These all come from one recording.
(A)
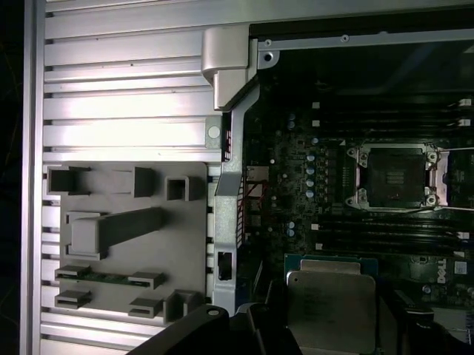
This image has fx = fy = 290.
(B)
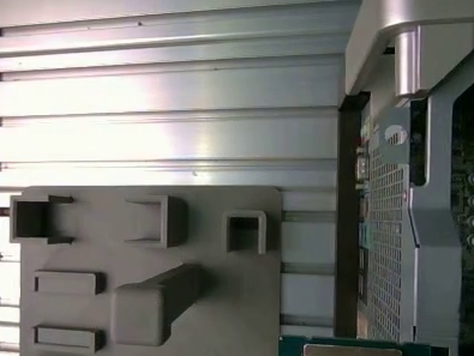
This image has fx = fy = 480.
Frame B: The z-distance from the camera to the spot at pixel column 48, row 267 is 377 millimeters.
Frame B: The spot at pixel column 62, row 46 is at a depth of 398 millimeters.
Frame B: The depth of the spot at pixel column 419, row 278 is 192 millimeters.
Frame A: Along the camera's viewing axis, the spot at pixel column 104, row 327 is 408 millimeters out.
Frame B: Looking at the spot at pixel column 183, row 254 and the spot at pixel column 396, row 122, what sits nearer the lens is the spot at pixel column 396, row 122.
